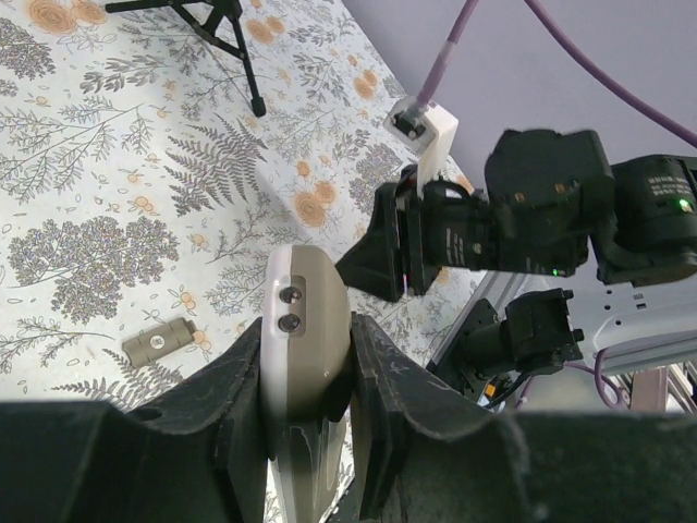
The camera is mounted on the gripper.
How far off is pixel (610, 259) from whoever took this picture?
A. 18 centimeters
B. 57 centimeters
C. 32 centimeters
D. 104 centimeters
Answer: C
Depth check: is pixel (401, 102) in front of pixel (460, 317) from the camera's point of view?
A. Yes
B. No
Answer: A
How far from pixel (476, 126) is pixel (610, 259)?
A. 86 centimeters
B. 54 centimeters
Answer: B
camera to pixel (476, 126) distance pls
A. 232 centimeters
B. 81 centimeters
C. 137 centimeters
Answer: B
